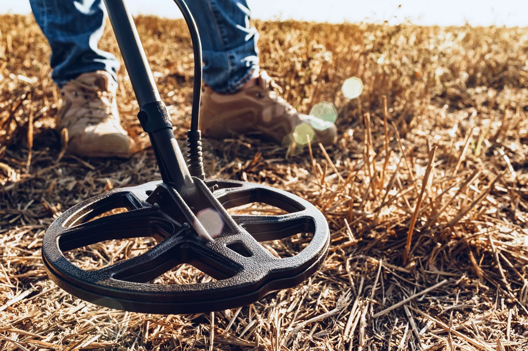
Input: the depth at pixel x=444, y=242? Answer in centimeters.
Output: 92.7
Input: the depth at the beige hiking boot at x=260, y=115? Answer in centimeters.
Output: 122.4
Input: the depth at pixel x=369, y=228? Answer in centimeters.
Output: 93.9
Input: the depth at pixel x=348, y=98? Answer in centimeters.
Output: 149.0
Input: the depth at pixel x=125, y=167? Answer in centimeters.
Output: 114.5
